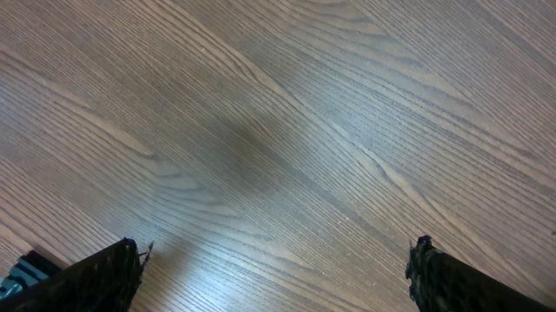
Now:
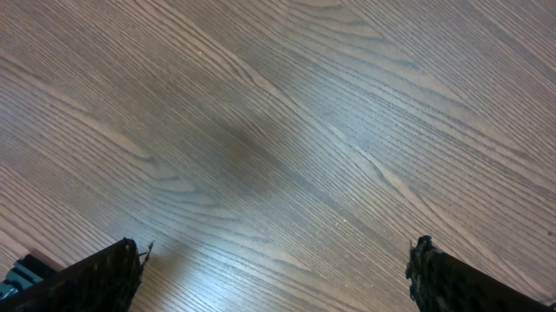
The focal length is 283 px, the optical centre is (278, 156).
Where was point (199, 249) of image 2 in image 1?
[201, 246]
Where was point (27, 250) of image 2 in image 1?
[30, 247]
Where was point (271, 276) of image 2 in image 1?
[273, 273]
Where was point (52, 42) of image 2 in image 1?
[55, 38]
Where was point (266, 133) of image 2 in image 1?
[269, 130]
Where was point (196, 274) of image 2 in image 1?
[199, 271]
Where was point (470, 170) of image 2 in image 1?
[474, 169]
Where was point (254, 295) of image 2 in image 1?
[256, 293]
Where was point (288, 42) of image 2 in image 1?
[292, 39]
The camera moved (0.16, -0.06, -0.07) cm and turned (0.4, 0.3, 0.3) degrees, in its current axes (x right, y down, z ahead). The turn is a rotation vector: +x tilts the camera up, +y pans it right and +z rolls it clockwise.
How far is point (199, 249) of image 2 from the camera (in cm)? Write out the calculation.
In image 1: (201, 246)
Lens distortion: small
Without the rotation = (201, 246) rotated by (-0.4, -0.3, -0.3) degrees = (200, 249)
Parallax in x = 200 - 199 = 1 px, too small to triangulate
Estimated depth ≈ 36.6 cm
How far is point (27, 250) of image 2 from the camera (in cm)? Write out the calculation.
In image 1: (30, 247)
Lens distortion: small
Without the rotation = (30, 247) rotated by (-0.4, -0.3, -0.3) degrees = (27, 251)
Parallax in y = 251 - 250 = 1 px, too small to triangulate
Estimated depth ≈ 36.7 cm
